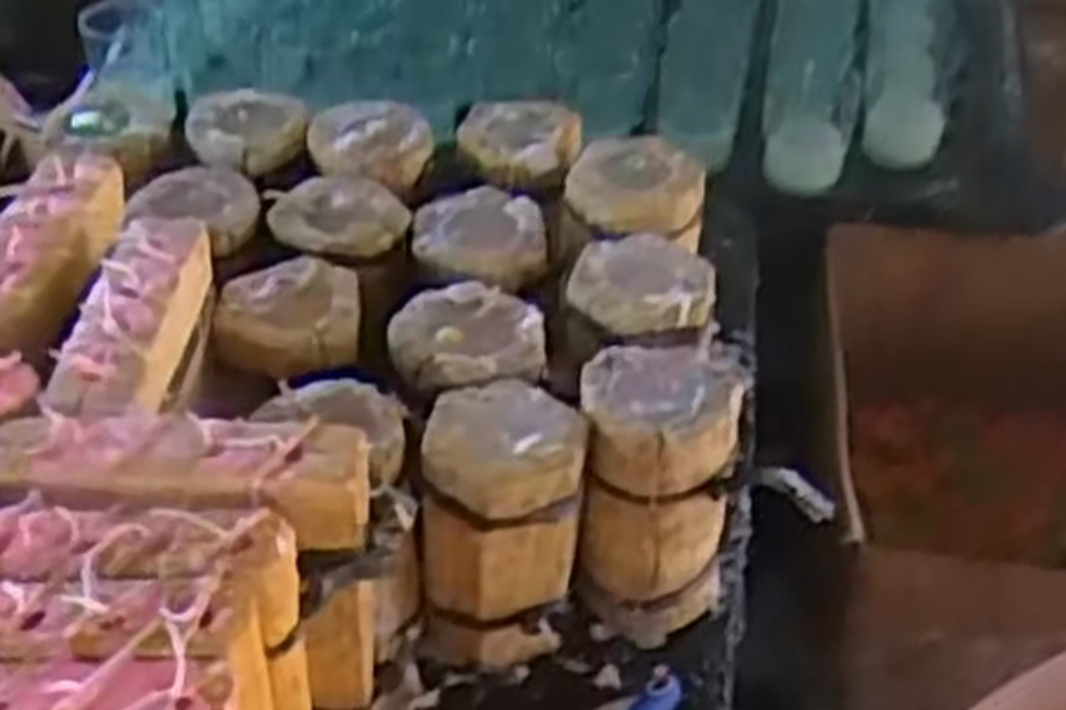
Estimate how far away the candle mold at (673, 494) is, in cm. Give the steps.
Opposite edges: (660, 345), (660, 644)
Actual size ≈ 18.5 cm
Apparent size = 644 − 345 = 299 px
Focal length ≈ 1430 px
Depth = focal length × actual size ÷ apparent size = 1430 × 18.5 ÷ 299 = 88.5 cm
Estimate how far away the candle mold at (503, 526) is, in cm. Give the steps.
Opposite edges: (509, 381), (487, 671)
Actual size ≈ 17.6 cm
Apparent size = √((509 − 487)² + (671 − 381)²) = 291 px
Depth = focal length × actual size ÷ apparent size = 1430 × 17.6 ÷ 291 = 86.5 cm
